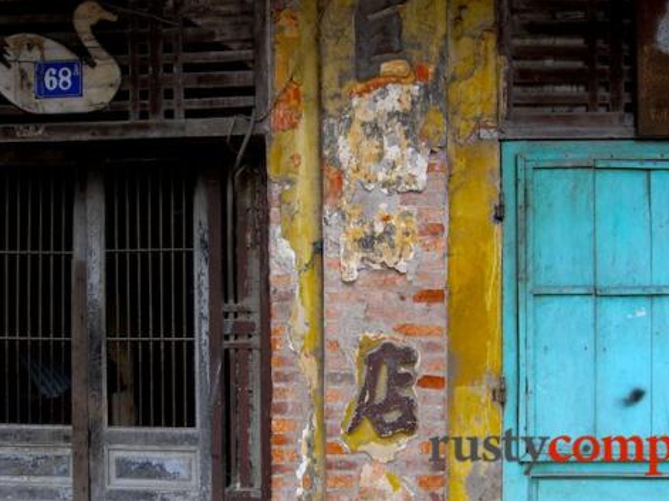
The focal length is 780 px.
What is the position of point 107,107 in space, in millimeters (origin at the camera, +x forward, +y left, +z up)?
(4092, 1167, 738)

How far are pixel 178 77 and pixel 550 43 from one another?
6.23 ft

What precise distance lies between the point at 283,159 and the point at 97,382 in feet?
5.37

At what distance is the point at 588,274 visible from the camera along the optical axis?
382 centimetres

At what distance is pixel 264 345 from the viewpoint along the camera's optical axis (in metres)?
4.15

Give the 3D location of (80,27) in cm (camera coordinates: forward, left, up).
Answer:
(408, 130, 114)

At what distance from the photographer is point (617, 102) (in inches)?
152

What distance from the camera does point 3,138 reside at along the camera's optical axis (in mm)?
4133

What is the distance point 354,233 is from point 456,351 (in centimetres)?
79

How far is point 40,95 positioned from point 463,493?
2972mm

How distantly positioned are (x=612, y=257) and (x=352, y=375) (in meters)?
1.41

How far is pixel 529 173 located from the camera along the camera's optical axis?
385 cm

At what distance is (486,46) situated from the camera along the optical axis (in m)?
3.91

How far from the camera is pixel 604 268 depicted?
150 inches

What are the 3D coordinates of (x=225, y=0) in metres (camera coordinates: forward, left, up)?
(4.05, 0.56, 1.28)

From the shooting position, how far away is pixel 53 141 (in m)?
4.12

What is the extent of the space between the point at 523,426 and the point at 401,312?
849 mm

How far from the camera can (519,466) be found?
3.89 meters
